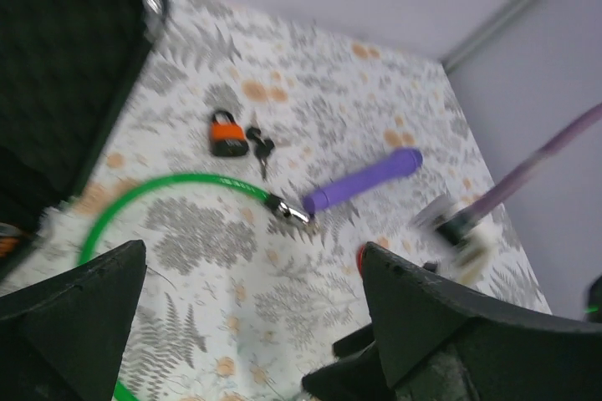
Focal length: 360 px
**What is the forward (approach-axis) distance from the jaw tips to the orange padlock? Tell me briefly.**
Something like 264 mm.

**How far in front of the tool tip does the black case at pixel [21, 67] sit along the approach axis, ignoring sideways offset? Tell me briefly.**
Approx. 174 mm.

**In the photo, does the black case at pixel [21, 67] appear to the left of the hand? Reply YES or NO.**
YES.

**I'm aiming for the orange padlock: left or right from here? Tell me briefly.**
Left, judging by the image.

